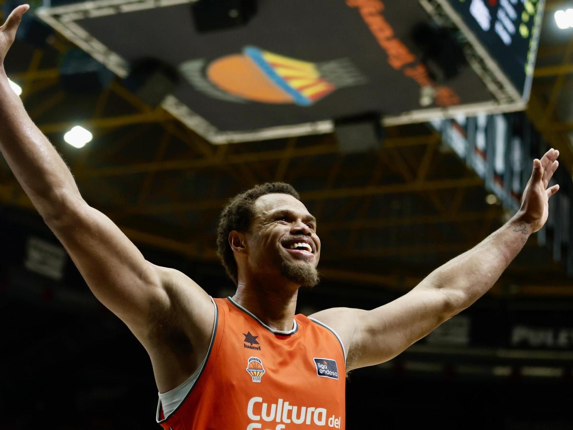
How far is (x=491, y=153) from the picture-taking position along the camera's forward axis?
10.3 m

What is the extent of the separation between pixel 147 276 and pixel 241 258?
0.77 metres

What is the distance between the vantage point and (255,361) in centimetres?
275

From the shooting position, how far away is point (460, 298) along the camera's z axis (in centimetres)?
347

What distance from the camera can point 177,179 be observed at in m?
17.6

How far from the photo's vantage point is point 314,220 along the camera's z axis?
3240 mm

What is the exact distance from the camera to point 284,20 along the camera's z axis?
704 cm

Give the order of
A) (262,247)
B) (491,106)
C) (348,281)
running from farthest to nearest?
(348,281) → (491,106) → (262,247)

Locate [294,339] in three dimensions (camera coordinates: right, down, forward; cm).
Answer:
(3, 48, 300)

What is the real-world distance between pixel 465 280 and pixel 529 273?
60.6 ft

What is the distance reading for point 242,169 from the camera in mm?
16644

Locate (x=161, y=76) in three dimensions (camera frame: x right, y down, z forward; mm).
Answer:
(-1252, -1385, 7869)

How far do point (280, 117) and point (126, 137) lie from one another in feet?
25.0

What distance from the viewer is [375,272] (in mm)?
21461

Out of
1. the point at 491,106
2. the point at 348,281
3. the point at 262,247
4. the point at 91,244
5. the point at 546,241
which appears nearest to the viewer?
the point at 91,244

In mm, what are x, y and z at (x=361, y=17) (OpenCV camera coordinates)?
(649, -1715, 6831)

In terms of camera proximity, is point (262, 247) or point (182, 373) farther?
point (262, 247)

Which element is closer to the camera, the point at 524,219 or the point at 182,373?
the point at 182,373

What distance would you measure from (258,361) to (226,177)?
53.7ft

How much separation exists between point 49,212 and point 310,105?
21.2 ft

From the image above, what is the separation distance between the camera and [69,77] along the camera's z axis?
9.00 m

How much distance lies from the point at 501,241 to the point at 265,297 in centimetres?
120

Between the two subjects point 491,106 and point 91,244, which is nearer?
point 91,244
